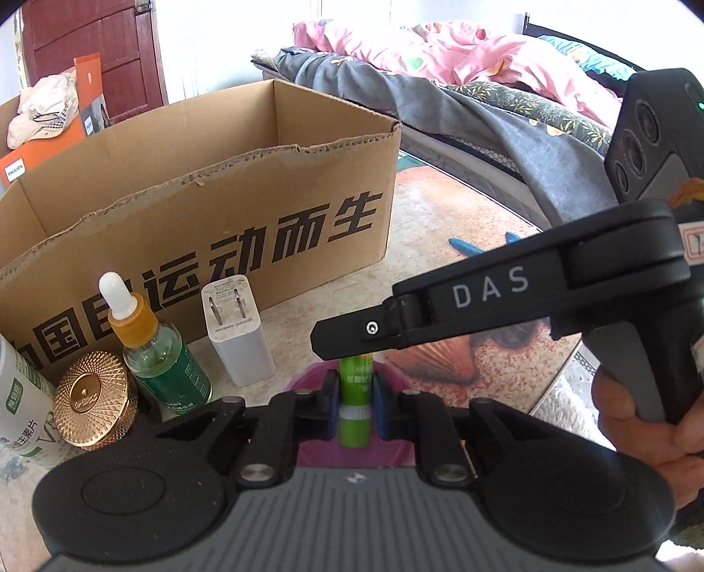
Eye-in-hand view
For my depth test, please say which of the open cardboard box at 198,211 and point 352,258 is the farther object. Point 352,258
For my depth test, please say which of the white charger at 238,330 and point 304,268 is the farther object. Point 304,268
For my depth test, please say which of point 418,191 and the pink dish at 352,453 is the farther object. Point 418,191
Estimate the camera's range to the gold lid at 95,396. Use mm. Roughly 121 millimeters
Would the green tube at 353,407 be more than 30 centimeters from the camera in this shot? No
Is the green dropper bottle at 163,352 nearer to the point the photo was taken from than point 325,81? Yes
